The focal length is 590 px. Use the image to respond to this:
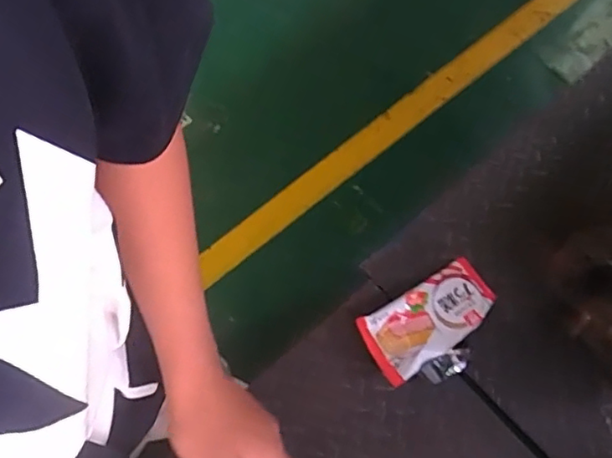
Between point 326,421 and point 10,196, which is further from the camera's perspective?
point 326,421

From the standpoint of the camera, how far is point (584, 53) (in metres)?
1.820

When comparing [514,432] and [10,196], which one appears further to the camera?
[514,432]

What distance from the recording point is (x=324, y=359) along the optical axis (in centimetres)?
73.3

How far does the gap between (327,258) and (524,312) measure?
33.48 inches

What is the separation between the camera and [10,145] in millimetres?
224

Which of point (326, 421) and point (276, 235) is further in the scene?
point (276, 235)

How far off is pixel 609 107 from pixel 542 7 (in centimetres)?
94.3

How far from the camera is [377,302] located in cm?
77.2

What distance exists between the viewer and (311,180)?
63.27 inches

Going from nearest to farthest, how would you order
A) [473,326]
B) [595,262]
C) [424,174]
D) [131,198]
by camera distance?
[131,198] < [595,262] < [473,326] < [424,174]

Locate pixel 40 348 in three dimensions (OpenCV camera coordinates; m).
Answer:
(-0.129, 0.058, 0.282)

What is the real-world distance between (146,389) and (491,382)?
45.1 cm

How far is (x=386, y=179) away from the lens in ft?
5.150

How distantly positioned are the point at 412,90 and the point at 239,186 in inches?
21.86

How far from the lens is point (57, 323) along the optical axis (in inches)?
11.11

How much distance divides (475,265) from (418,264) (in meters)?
0.080

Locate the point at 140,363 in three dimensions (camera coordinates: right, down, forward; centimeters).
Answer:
(-13.5, 10.9, 47.6)

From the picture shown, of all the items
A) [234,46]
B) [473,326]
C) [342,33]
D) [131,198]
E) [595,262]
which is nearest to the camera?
[131,198]

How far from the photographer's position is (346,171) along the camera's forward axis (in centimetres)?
161.5

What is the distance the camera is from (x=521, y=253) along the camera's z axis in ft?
2.604

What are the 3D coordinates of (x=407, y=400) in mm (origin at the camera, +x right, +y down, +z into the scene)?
(126, 215, 736)

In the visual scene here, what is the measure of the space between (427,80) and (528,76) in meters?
0.264
